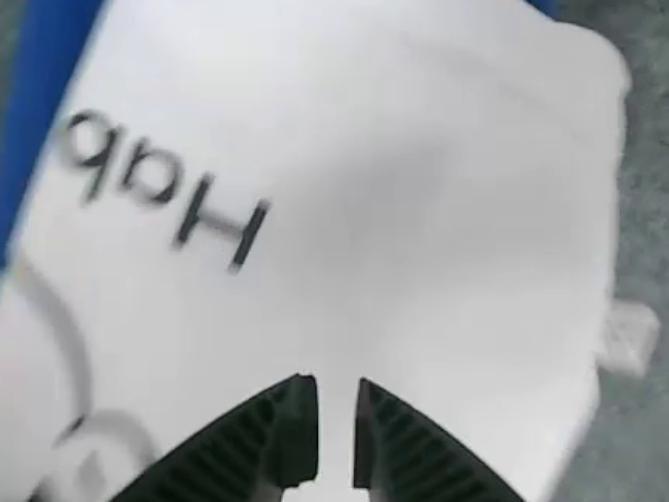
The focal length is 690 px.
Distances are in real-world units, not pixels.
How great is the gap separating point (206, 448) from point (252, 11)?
0.131m

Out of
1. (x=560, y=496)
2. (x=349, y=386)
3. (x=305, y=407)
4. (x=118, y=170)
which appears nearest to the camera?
(x=305, y=407)

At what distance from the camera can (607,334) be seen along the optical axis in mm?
241

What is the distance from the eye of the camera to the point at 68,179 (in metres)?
0.192

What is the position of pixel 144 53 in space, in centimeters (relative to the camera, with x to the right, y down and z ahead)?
(-5.1, -5.3, 19.1)

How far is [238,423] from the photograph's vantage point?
11.4 cm

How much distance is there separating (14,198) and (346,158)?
0.091 metres

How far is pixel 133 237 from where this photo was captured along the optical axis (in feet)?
0.648

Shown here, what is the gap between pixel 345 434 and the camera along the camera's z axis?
22.1 cm

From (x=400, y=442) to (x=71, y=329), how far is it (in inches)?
4.81

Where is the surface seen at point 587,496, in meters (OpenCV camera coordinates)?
(0.093, 0.090, 0.250)

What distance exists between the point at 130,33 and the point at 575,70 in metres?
0.133

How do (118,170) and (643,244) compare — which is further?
(643,244)

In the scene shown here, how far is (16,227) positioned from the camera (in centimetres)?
19.1

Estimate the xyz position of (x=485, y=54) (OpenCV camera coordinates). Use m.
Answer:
(0.046, -0.059, 0.212)

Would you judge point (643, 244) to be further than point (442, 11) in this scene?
Yes

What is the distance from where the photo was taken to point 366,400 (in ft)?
0.403

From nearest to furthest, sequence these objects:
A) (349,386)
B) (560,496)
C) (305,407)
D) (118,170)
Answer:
(305,407), (118,170), (349,386), (560,496)

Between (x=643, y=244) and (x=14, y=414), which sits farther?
(x=643, y=244)

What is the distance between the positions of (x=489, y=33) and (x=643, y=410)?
0.145 m

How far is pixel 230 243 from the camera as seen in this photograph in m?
0.203

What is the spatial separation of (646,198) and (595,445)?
9.0 cm

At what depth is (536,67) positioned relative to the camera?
0.216 metres
